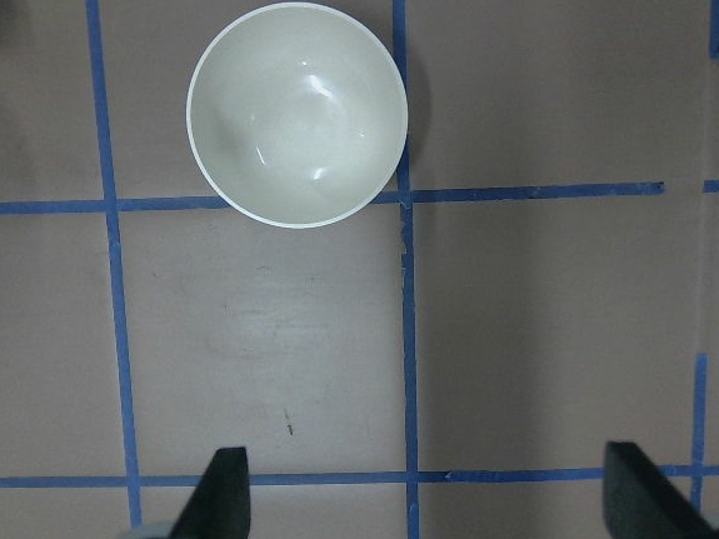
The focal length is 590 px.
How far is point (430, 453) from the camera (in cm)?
50.9
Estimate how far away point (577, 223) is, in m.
0.471
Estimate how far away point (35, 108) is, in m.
0.469
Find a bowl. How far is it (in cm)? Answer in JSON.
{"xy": [296, 111], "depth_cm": 46.5}
